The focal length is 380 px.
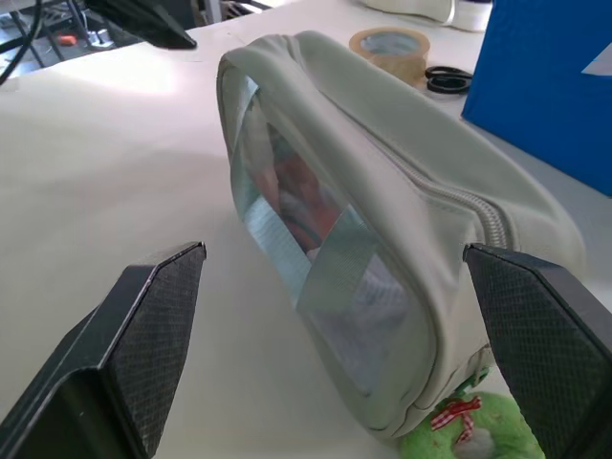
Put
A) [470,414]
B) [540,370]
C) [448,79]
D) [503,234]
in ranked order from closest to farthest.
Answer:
[540,370], [503,234], [470,414], [448,79]

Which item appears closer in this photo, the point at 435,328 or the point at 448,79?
the point at 435,328

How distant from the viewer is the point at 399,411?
169 mm

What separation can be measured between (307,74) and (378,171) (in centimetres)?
10.6

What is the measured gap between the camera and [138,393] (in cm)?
6.3

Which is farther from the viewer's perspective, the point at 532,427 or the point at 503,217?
the point at 503,217

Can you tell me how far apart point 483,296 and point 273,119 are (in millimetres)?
156

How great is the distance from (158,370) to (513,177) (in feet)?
0.53

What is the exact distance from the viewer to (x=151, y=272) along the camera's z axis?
7.3 cm

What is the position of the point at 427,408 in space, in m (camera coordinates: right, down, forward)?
(0.055, 0.077, 0.161)

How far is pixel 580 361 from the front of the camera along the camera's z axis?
0.06m

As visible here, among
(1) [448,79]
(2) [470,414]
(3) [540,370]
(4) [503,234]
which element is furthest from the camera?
(1) [448,79]

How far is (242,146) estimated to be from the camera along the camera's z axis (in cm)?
27.3

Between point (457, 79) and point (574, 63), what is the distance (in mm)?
177

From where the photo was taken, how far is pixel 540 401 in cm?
7.0

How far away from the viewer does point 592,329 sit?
6.1 cm

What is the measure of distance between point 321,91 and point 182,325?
0.18 metres

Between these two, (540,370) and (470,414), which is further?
(470,414)

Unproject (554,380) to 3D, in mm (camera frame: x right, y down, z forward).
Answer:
(45, 27, 67)

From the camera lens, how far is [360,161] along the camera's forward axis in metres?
0.17

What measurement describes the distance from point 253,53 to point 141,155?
23.3 cm

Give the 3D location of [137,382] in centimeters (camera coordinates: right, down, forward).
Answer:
(-2.7, 2.6, 6.3)

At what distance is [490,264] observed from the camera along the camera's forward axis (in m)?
0.09
